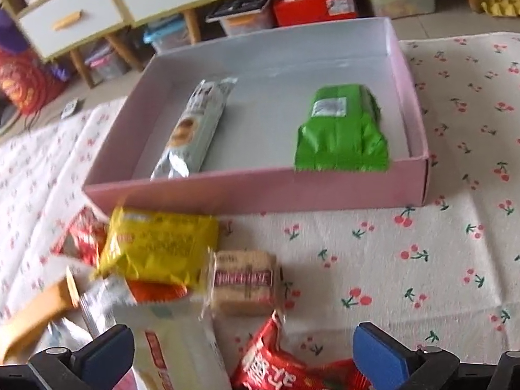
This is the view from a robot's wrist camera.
Which side of the photo, bottom or top, should a crop start from so that the red packet at 296,385 disappears before the long white biscuit pack at 194,131? Answer: bottom
To tow the tan biscuit pack at 246,282 over to the green pouch, which way should the robot drag it, right or left? Answer: right
The green pouch sits toward which compass direction, west or east, if this photo was taken with the camera level and looking south? Answer: west
